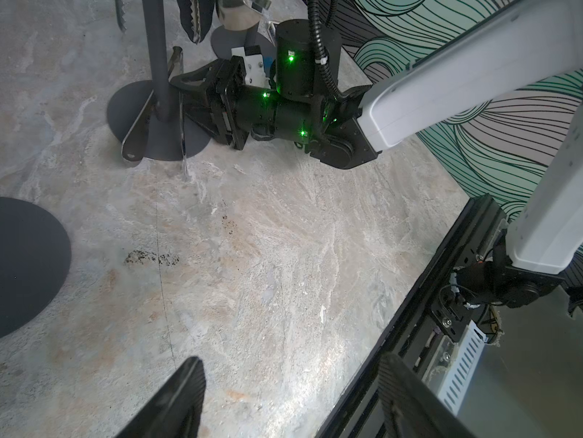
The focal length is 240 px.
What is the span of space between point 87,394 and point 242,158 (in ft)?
1.05

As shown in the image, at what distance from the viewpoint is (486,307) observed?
45.7cm

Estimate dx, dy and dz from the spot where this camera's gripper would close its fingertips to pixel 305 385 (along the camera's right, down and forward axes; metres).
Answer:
(0.017, 0.142, 0.208)

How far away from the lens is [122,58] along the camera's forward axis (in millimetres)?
394

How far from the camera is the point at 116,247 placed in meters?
0.29

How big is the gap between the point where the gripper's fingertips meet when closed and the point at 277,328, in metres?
0.24

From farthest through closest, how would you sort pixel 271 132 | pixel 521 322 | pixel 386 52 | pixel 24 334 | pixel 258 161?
pixel 386 52, pixel 521 322, pixel 258 161, pixel 271 132, pixel 24 334

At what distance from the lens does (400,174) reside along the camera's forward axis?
53.8 centimetres

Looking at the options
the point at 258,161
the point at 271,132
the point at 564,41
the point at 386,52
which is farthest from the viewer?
the point at 386,52

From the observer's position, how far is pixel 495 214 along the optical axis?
0.61 metres

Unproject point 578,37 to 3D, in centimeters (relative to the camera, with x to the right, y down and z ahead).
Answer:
(20.1, -11.9, 17.3)

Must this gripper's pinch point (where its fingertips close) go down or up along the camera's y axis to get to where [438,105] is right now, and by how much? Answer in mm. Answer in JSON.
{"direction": "up", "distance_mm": 155}

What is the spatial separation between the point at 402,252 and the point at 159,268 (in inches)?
15.60

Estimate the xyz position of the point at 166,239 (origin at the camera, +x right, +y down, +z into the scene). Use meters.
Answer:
(-0.157, 0.025, 0.309)

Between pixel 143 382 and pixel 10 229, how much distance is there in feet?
0.67

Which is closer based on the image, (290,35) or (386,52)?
(290,35)

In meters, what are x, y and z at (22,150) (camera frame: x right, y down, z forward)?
(-0.317, -0.076, 0.291)

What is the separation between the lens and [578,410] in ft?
1.51

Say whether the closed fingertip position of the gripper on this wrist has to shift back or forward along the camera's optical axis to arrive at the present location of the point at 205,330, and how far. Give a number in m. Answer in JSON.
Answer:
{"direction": "forward", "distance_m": 0.192}

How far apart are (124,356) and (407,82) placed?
1.261 feet

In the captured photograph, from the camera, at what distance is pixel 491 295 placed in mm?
390

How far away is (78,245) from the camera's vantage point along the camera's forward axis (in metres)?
0.27

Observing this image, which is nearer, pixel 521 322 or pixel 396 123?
pixel 396 123

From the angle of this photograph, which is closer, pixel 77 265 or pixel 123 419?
pixel 123 419

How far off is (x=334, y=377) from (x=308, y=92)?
0.34 m

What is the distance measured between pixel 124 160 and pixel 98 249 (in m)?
0.12

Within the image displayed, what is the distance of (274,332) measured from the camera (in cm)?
31.3
